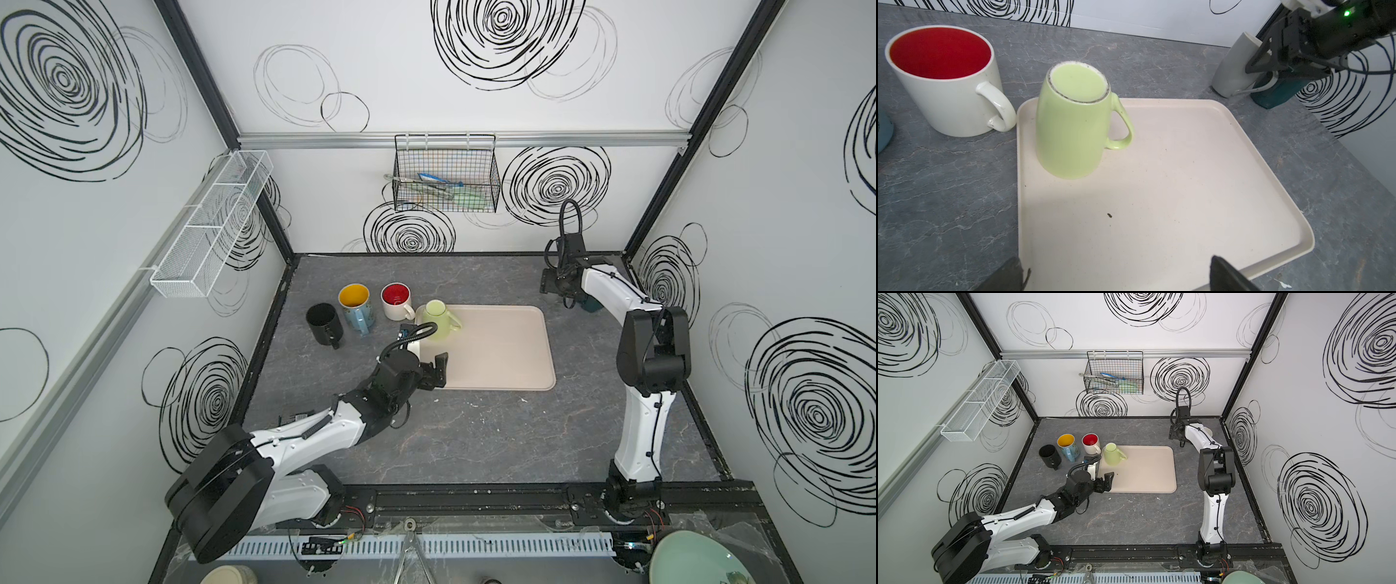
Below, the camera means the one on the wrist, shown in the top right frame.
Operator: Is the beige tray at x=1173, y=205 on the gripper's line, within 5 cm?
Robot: nope
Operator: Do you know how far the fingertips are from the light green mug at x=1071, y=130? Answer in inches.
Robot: 4.8
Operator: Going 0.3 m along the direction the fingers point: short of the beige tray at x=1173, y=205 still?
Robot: nope
